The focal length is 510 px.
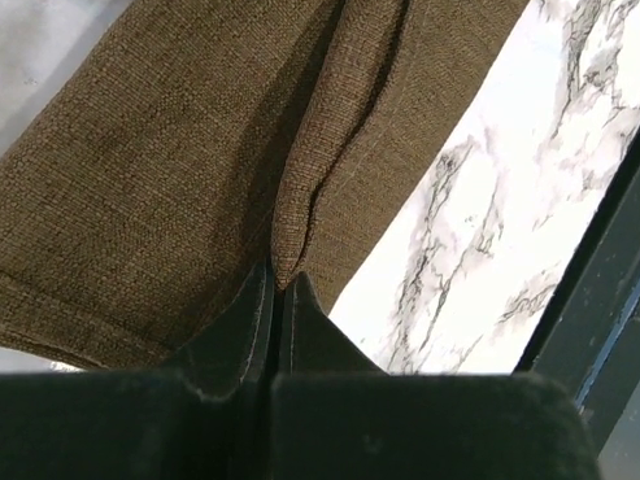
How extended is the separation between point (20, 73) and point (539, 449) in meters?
0.13

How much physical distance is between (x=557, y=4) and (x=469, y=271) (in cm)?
11.7

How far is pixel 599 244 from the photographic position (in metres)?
0.28

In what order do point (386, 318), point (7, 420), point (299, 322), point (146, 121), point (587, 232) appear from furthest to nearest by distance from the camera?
point (587, 232), point (386, 318), point (146, 121), point (299, 322), point (7, 420)

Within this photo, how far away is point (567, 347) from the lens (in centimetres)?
29.6

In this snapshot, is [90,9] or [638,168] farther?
[638,168]

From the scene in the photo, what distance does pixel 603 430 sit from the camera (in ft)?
1.14

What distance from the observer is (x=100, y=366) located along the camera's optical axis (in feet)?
0.44

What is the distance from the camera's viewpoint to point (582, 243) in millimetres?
275

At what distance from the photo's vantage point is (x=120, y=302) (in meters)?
0.13

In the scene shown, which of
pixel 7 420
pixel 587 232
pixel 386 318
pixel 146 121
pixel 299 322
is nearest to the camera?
pixel 7 420

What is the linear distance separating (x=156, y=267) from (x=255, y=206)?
0.107 feet

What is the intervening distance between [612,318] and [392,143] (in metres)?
0.23

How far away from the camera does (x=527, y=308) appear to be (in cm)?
26.0

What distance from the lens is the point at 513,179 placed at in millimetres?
223

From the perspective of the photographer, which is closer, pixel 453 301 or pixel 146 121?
pixel 146 121

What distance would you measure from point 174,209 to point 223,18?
51mm

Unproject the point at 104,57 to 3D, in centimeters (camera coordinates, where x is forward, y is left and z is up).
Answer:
(11.5, 5.0, 4.2)

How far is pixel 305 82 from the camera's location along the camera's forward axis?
0.14 m

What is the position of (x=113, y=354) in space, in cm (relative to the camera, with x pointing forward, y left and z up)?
(13.4, 5.5, -3.0)

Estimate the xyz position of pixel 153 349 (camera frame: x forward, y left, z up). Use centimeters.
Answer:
(14.1, 4.6, -3.0)

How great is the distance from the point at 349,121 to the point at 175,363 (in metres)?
0.09

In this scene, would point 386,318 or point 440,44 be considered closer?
point 440,44
